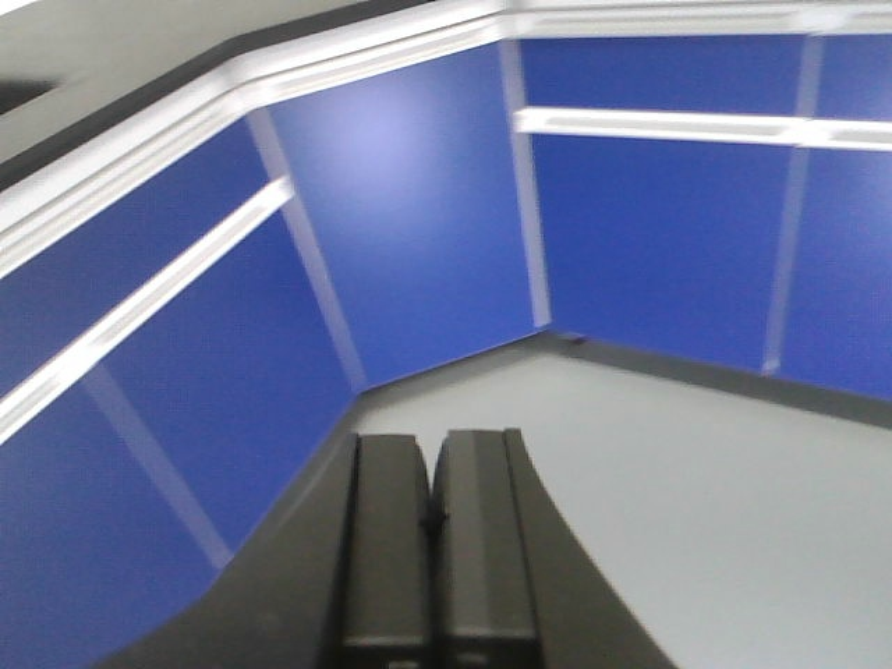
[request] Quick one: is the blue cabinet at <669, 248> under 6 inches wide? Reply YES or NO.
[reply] NO.
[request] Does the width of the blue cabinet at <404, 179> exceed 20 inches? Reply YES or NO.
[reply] NO.
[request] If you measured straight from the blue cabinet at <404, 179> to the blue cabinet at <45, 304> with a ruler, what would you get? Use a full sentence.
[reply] The actual distance between the blue cabinet at <404, 179> and the blue cabinet at <45, 304> is close to 21.5 inches.
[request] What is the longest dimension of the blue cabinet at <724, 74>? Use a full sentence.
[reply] Tip to tip, the blue cabinet at <724, 74> measures about 14.2 inches.
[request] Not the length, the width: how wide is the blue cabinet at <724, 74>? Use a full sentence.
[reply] The blue cabinet at <724, 74> has a width of 3.7 inches.
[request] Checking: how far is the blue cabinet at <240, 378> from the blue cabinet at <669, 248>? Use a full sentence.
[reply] The blue cabinet at <240, 378> and the blue cabinet at <669, 248> are 27.3 inches apart.
